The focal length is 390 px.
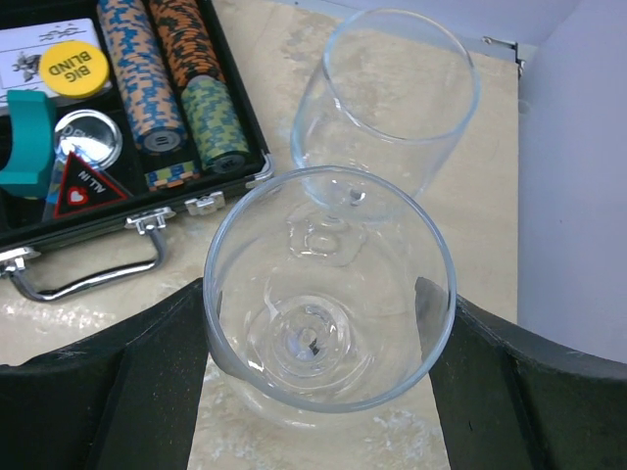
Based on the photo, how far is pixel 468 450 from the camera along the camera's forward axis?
95 millimetres

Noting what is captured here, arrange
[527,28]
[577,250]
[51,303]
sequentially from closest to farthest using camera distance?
1. [51,303]
2. [577,250]
3. [527,28]

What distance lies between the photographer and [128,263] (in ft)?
0.977

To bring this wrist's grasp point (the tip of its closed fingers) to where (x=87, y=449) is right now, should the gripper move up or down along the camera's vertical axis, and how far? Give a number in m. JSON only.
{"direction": "down", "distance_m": 0.019}

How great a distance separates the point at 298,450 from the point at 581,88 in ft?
1.296

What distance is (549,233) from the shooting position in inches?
13.48

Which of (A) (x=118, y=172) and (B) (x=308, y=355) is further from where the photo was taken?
(A) (x=118, y=172)

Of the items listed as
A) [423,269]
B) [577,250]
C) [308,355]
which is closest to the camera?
[423,269]

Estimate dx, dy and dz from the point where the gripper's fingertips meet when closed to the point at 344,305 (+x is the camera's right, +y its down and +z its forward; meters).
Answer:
(0.011, 0.010, 0.018)

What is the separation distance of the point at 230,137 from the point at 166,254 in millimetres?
101

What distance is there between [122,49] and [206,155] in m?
0.112

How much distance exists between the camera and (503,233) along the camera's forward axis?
35.6 cm

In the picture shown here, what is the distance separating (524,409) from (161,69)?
33.7 centimetres

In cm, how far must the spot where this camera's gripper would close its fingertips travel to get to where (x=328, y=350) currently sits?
3.4

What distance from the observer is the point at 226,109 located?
30.1 cm

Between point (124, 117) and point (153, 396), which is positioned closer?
point (153, 396)

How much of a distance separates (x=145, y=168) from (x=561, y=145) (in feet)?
1.210

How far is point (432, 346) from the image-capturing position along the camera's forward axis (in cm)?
12.1

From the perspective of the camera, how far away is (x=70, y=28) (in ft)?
1.043

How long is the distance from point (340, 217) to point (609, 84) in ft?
1.015

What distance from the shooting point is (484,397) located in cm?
8.6

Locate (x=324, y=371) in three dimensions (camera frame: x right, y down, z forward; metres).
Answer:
(0.001, 0.056, 0.164)

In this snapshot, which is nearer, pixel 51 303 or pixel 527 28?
pixel 51 303

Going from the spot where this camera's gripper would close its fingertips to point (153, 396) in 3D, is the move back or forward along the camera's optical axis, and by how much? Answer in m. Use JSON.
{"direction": "back", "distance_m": 0.061}

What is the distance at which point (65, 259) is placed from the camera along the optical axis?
291mm

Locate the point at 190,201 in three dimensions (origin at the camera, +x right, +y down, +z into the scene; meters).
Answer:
(-0.097, -0.029, 0.285)

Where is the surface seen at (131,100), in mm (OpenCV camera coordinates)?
(-145, -107, 292)
